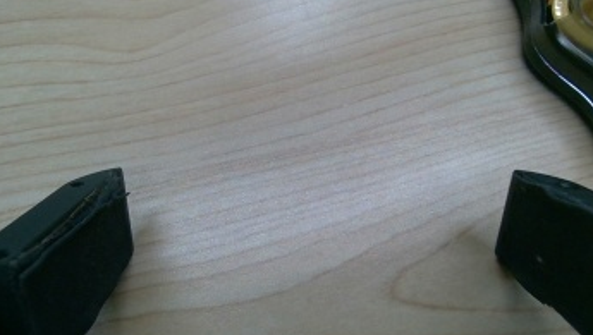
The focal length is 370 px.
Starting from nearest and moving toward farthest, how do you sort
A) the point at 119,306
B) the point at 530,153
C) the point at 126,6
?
the point at 119,306 < the point at 530,153 < the point at 126,6

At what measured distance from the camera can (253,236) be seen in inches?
3.83

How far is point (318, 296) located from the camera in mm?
91

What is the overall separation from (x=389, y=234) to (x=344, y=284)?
0.018m

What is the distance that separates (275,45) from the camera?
125 mm

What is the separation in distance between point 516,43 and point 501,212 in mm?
62

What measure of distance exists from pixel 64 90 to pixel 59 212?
67 mm

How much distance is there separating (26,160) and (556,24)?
0.162m

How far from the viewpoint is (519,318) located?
9.1 centimetres

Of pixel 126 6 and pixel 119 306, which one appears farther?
pixel 126 6

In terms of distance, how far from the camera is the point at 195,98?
11.5cm

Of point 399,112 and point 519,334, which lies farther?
point 399,112

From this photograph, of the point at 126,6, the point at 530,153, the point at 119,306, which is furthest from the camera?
the point at 126,6

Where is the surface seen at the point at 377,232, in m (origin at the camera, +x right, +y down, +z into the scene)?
(0.021, 0.017, 0.099)

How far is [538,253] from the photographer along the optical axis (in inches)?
2.80

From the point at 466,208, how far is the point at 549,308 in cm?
2.9

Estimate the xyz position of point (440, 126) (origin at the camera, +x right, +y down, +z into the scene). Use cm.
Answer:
(4.3, -1.2, 11.4)

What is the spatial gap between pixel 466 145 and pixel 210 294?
83 millimetres

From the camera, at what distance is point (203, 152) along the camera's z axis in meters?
0.107

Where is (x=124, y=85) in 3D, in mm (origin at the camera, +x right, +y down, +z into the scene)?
(-55, -26, 116)

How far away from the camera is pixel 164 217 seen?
0.323 feet

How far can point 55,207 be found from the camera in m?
0.067

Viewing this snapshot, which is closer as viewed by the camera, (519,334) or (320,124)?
(519,334)
